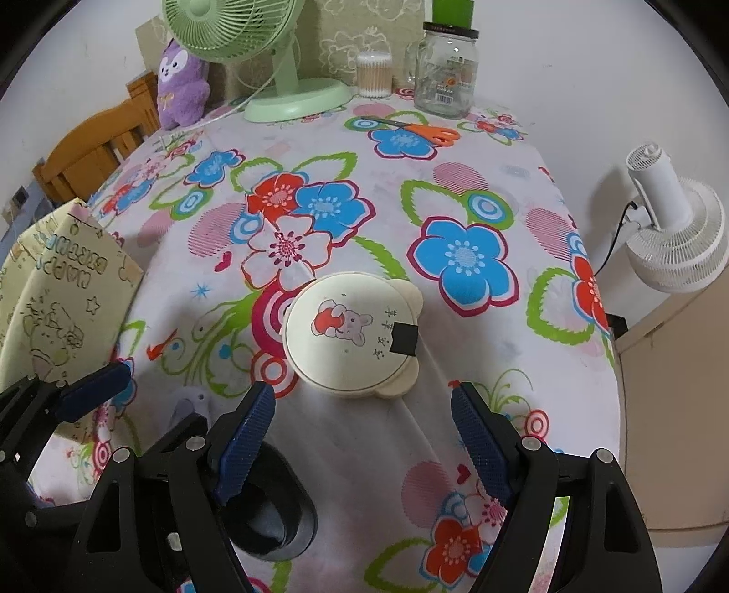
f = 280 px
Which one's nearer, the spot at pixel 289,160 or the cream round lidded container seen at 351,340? The cream round lidded container seen at 351,340.
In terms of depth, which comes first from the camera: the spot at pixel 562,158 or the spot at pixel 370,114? The spot at pixel 370,114.
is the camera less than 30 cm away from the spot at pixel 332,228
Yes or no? Yes.
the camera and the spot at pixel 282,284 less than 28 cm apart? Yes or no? Yes.
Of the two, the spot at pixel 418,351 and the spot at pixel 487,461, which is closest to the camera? The spot at pixel 487,461.
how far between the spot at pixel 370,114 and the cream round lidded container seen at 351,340 31.7 cm.
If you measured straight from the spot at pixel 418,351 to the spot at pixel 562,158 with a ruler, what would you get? 57.4 cm.
